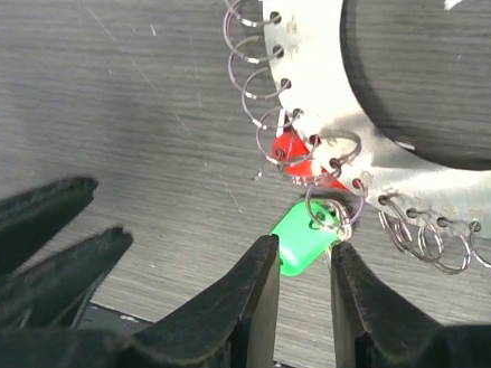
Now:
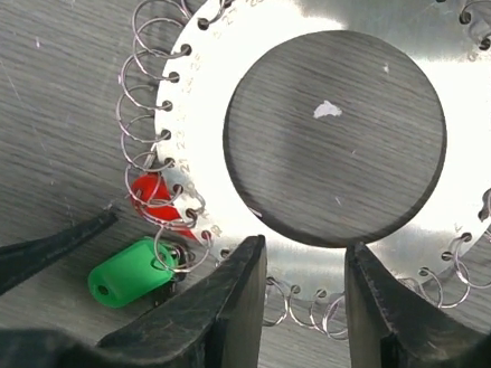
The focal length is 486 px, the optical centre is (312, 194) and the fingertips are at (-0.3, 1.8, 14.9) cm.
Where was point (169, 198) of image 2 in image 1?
[307, 152]
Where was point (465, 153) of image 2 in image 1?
out of view
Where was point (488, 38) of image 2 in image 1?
out of view
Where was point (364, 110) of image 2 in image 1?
out of view
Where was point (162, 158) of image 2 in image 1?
[290, 110]
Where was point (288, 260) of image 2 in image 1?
[457, 194]
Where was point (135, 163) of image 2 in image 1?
[264, 124]
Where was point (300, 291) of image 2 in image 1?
[481, 228]
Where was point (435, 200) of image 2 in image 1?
out of view
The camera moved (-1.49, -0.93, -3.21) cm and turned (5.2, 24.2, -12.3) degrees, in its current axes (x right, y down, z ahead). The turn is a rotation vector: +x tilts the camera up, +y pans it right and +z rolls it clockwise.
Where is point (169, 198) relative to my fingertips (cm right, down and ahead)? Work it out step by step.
Same point in image 1: (307, 152)
Lens distortion: small
Corrected for the turn = (307, 152) rotated by (-5.2, -24.2, 12.3) degrees = (95, 171)
Disparity in x = 95 - 169 = -74 px
Pixels from centre = 95 - 312 = -217 px
Depth = (focal length * move right - pixels from centre * move ahead) / disparity = (486 * (-1.49) - (-217) * (-3.21)) / (-74) = (-724.14 - 696.57) / (-74) = -1420.71 / (-74) = 19.2 cm
Right of the camera = (x - centre x) * depth / focal length = (169 - 312) * 19.2 / 486 = -5.6 cm
Down from the camera = (y - centre y) * depth / focal length = (198 - 194) * 19.2 / 486 = 0.2 cm
Offset = (right, down, depth) - fingertips = (-5.6, 0.2, 19.2) - (-0.3, 1.8, 14.9) = (-5.3, -1.6, 4.3) cm
Between the fingers? no
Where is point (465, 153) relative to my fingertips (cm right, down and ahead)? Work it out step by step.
Same point in image 1: out of view, so can't triangulate
Depth: about 18.7 cm
Right of the camera = (x - centre x) * depth / focal length = (465 - 312) * 18.7 / 486 = 5.9 cm
Down from the camera = (y - centre y) * depth / focal length = (153 - 194) * 18.7 / 486 = -1.6 cm
Offset = (right, down, depth) - fingertips = (5.9, -1.6, 18.7) - (-0.3, 1.8, 14.9) = (6.2, -3.4, 3.8) cm
Between the fingers? no
